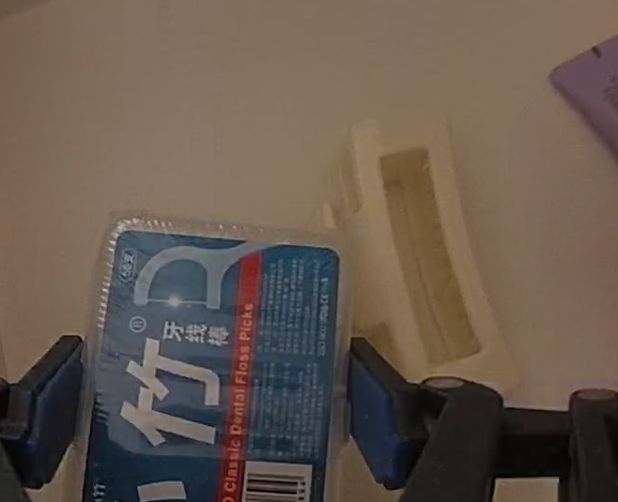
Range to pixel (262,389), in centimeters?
Approximately 13.6 cm.
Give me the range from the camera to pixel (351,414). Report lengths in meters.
Approximately 0.135 m.
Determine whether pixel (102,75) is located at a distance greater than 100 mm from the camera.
Yep.
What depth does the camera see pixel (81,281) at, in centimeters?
Approximately 21.3 cm.
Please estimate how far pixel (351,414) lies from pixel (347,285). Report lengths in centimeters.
Approximately 2.7 cm.
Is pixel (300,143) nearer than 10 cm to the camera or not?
Nope.
